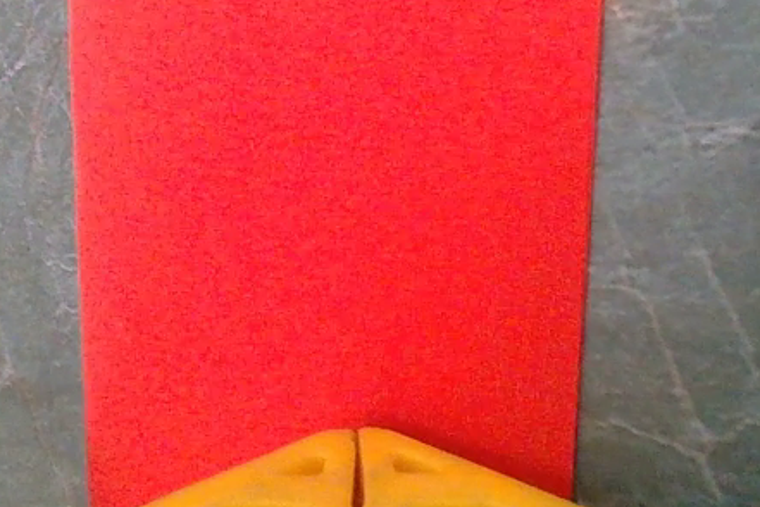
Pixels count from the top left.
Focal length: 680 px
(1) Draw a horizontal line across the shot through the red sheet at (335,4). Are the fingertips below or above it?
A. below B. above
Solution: A. below
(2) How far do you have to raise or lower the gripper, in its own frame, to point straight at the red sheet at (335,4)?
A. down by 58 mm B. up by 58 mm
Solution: B. up by 58 mm
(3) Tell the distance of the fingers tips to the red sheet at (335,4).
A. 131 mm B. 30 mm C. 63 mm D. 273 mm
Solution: C. 63 mm
